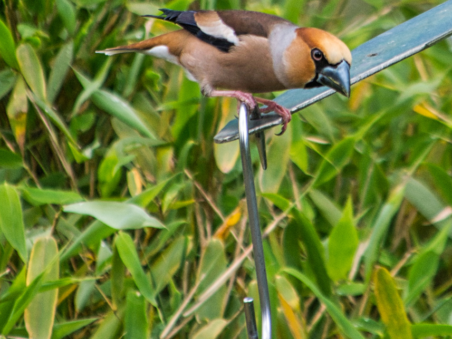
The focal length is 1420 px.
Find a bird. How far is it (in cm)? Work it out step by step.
Location: (247, 55)
Endpoints: (98, 52), (347, 70)
Span in the image = sqrt((347 - 98)**2 + (70 - 52)**2) = 250 px
Physical span ~ 16.6 cm
Distance = focal length * physical span / span in the image = 1420 * 16.6 / 250 = 94.3 cm
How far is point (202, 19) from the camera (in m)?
0.956
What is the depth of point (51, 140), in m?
0.997
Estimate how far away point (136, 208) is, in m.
0.930
